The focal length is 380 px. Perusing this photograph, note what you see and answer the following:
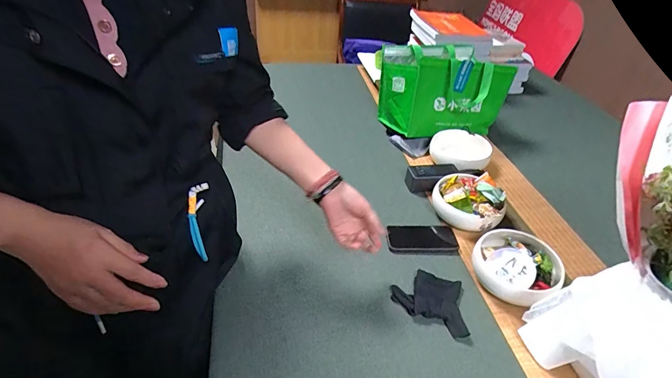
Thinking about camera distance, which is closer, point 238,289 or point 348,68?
point 238,289

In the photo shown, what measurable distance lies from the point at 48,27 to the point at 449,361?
669 millimetres

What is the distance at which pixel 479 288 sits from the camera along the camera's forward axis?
73.5 centimetres

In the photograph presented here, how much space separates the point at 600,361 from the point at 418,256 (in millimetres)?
341

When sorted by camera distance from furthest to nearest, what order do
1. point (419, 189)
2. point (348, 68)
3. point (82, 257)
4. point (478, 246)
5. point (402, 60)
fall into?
point (348, 68) → point (402, 60) → point (419, 189) → point (478, 246) → point (82, 257)

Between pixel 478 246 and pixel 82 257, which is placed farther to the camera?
pixel 478 246

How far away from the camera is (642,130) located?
0.495m

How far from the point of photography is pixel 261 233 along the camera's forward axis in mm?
803

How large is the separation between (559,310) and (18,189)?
0.745 m

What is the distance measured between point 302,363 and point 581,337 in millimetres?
418

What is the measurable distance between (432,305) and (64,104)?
23.79 inches

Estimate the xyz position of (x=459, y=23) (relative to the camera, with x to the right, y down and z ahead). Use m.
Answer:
(0.459, -0.614, 1.417)

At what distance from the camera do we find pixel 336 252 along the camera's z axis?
0.777 m

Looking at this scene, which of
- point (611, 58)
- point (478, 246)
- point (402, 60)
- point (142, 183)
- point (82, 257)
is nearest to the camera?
point (82, 257)

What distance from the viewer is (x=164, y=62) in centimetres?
42.0

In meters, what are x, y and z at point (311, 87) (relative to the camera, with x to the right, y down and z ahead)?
(-0.082, -0.341, 1.285)

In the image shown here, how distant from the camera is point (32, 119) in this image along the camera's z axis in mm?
377

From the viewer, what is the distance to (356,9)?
2024 mm

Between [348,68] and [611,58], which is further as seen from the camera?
[611,58]

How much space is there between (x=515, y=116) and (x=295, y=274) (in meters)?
1.051

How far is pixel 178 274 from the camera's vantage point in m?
0.572

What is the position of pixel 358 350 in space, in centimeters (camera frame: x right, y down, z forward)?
(3.6, 26.1, 61.7)

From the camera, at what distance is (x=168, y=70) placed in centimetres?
42.5
